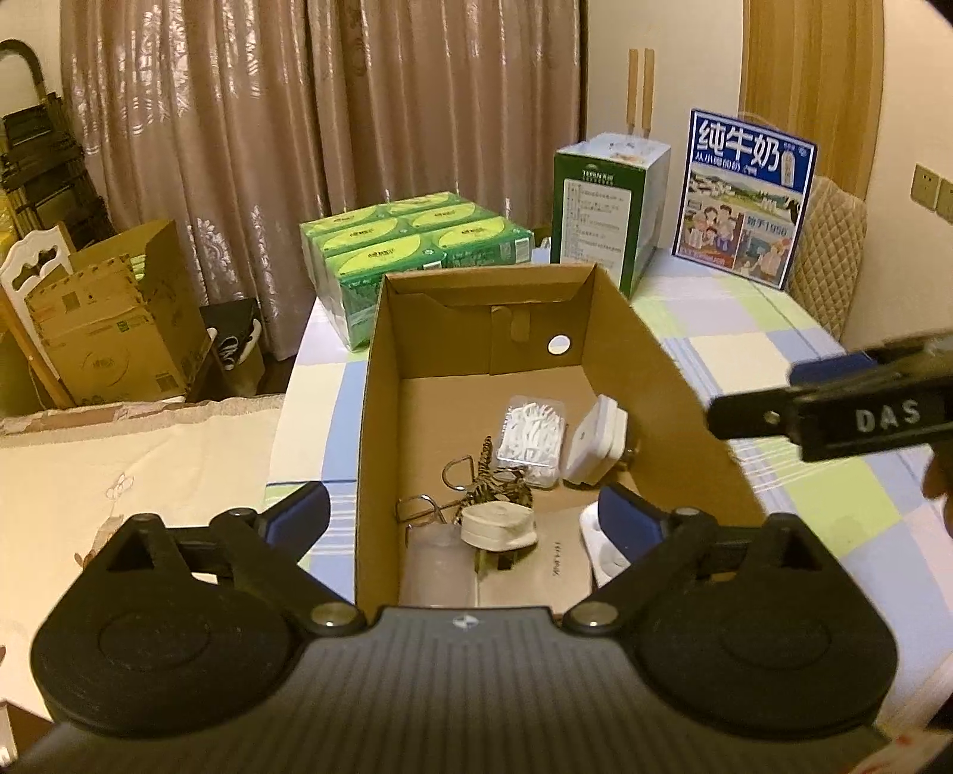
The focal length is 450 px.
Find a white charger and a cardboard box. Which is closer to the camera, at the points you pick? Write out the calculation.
White charger: at (597, 447), depth ≈ 32.7 cm
Cardboard box: at (610, 178), depth ≈ 49.9 cm
Compare the depths: 32.7 < 49.9
Answer: white charger
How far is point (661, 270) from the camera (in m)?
0.680
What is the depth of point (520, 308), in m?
0.430
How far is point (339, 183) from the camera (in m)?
1.285
